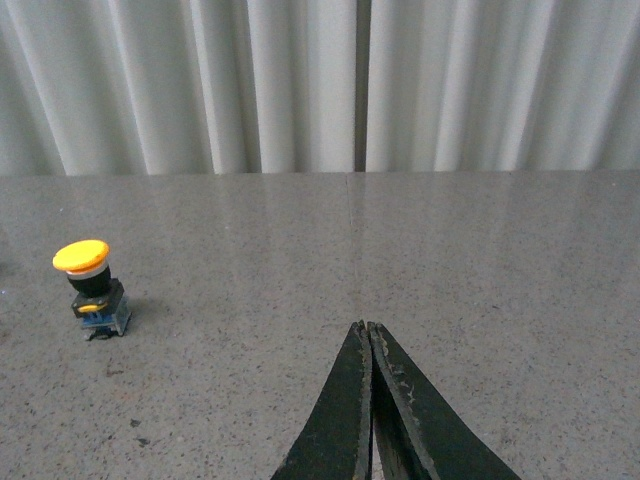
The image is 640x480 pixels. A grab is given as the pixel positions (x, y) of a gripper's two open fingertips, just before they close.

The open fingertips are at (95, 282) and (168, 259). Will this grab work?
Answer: No

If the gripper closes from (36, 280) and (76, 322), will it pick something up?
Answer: No

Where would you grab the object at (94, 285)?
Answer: [[49, 298], [130, 271]]

